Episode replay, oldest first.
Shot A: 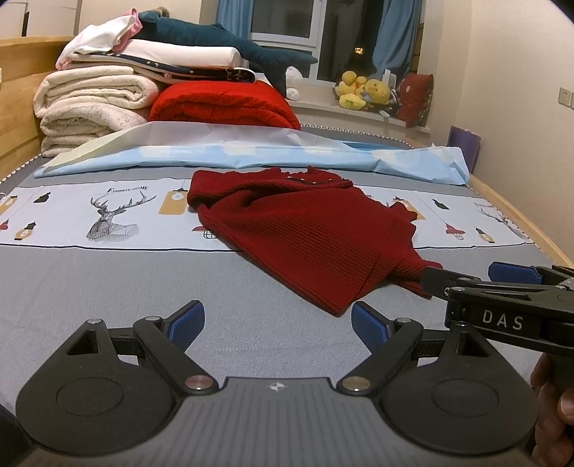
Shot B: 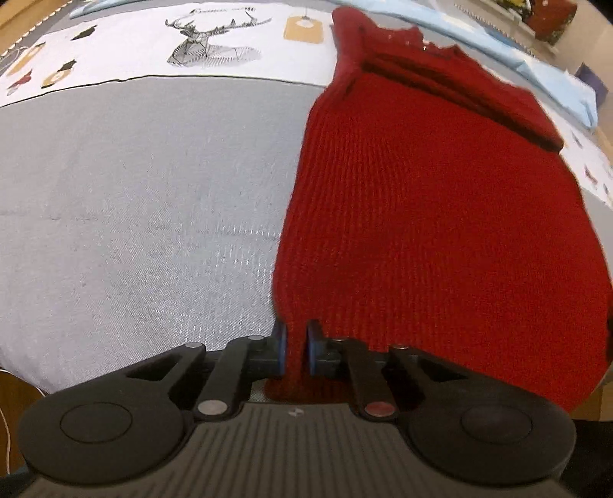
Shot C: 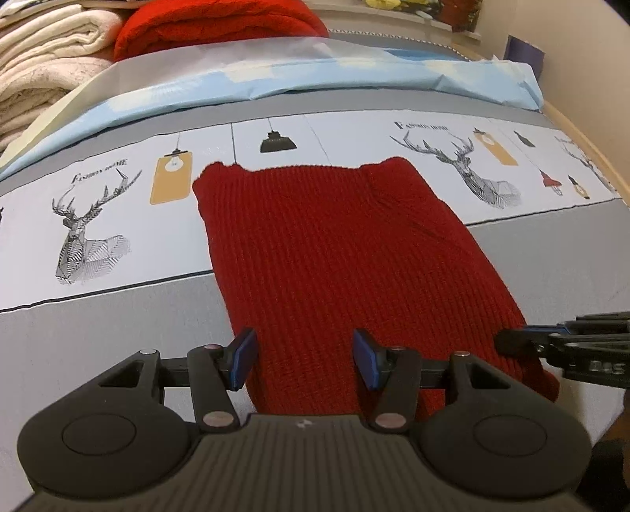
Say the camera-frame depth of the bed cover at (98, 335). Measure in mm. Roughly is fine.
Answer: 259 millimetres
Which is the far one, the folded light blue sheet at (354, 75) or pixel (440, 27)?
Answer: Pixel (440, 27)
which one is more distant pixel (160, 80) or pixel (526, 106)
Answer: Pixel (526, 106)
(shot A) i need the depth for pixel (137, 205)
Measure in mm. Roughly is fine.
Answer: 590 millimetres
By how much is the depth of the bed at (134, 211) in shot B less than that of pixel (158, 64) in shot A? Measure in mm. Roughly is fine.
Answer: 636 millimetres
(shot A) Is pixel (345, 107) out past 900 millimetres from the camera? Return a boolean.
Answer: True
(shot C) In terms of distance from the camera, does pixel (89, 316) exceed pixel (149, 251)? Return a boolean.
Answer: False
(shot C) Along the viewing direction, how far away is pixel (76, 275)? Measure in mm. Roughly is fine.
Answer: 298 millimetres
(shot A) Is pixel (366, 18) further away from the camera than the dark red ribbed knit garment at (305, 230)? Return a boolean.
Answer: True
